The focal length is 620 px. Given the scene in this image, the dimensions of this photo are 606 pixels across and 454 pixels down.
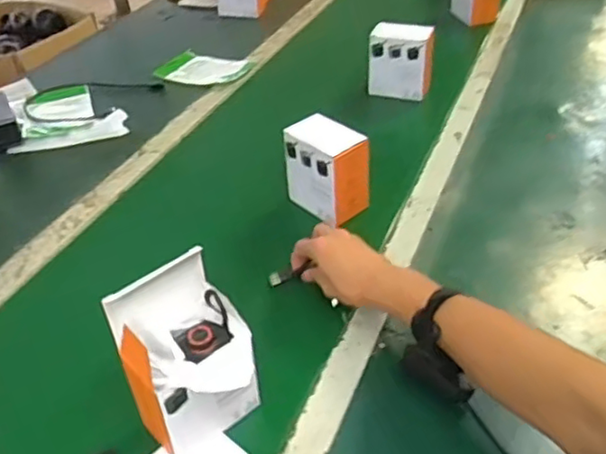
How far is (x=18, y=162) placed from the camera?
100.0 cm

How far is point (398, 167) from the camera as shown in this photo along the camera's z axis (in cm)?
115.0

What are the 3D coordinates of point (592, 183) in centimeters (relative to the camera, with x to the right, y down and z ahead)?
(41.2, -6.2, 89.8)

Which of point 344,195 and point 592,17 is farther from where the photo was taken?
point 592,17

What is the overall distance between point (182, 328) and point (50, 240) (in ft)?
1.141

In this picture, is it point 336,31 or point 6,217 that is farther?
point 336,31

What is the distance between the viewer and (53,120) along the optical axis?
41.43 inches

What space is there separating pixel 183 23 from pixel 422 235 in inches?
35.21

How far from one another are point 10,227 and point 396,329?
26.64 inches

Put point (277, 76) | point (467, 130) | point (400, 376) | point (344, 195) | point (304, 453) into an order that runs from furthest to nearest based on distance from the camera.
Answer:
point (277, 76) → point (467, 130) → point (344, 195) → point (400, 376) → point (304, 453)

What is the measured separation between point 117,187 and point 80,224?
86mm

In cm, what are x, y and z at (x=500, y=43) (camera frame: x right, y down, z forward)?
(38.3, -35.8, 122.1)

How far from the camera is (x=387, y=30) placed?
1042 millimetres

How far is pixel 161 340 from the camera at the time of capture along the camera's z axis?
53.8cm

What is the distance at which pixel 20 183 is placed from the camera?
1.001m

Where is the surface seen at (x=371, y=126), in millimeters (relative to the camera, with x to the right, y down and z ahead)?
(124, -185, 1145)

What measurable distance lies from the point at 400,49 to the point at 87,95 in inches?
22.31

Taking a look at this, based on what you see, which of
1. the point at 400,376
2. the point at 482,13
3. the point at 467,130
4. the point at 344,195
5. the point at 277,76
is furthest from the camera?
the point at 482,13

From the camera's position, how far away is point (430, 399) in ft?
1.964

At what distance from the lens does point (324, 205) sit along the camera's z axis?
2.677ft

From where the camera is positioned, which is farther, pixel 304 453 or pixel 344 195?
pixel 344 195

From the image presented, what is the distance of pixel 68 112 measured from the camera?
1.069 m

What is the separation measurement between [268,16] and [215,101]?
0.414 metres
